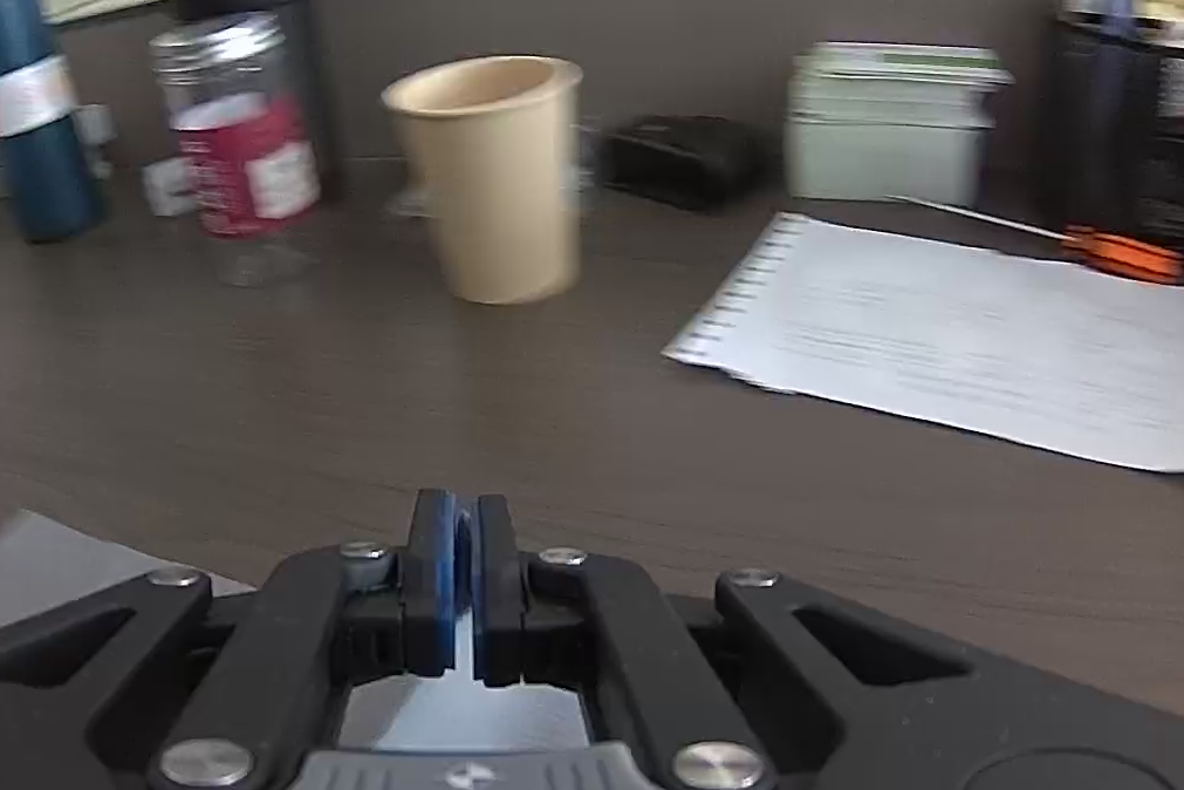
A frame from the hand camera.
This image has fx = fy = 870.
Which side should I shove the blue flask from, left or right, so it slides out of the frame across the closer side edge? Answer: right
Starting at the paper cup in the picture, which direction, left or right, leads horizontally to the blue flask? Answer: left
